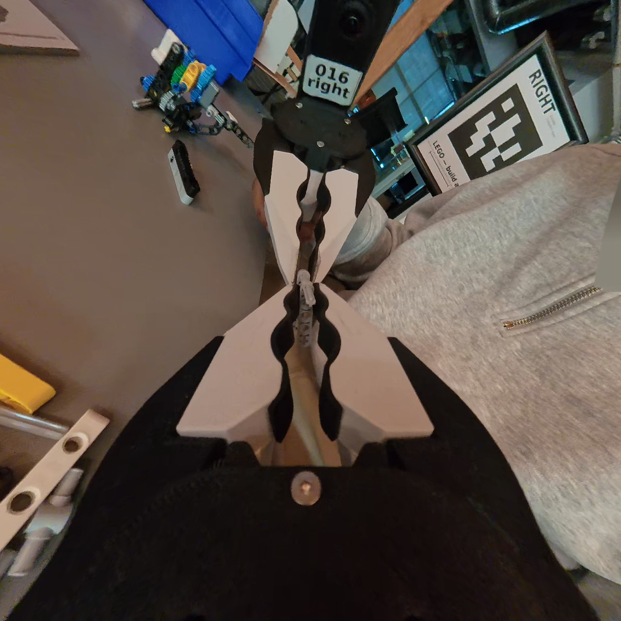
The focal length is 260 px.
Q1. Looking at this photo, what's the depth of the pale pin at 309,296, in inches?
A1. Maybe 5.2 in.

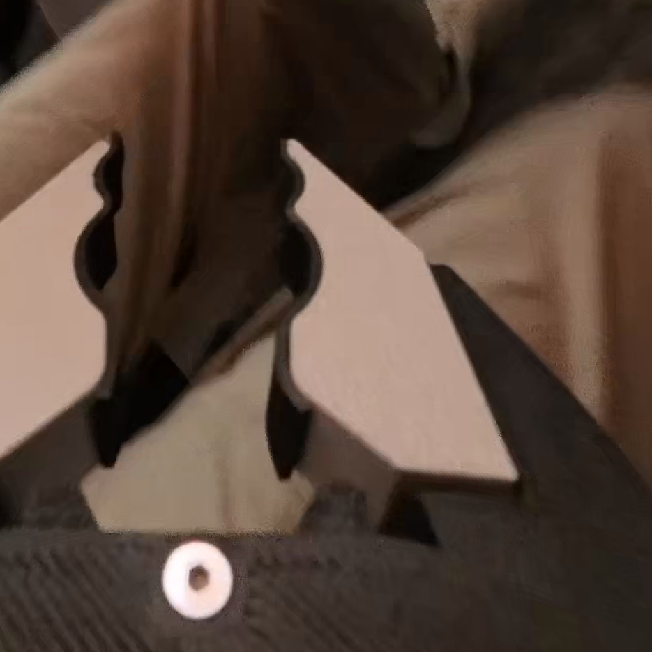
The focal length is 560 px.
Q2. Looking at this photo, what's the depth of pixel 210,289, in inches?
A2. Maybe 13.3 in.

